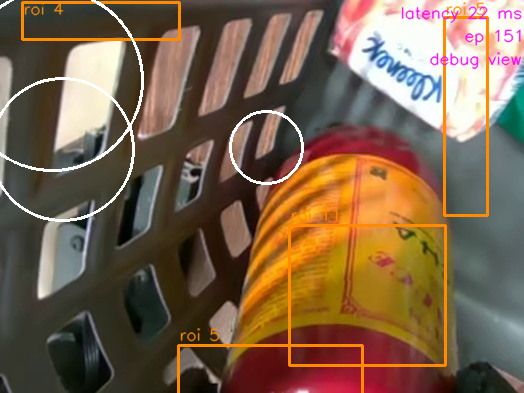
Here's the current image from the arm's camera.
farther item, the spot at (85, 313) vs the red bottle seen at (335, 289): spot at (85, 313)
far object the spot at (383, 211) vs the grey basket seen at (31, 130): spot at (383, 211)
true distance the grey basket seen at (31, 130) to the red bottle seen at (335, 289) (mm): 54
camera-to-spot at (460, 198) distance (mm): 186
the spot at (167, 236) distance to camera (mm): 149
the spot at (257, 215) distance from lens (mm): 190
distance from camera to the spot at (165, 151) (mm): 126
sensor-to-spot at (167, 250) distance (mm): 151
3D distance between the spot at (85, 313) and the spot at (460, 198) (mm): 131
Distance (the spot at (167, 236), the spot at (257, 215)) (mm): 48
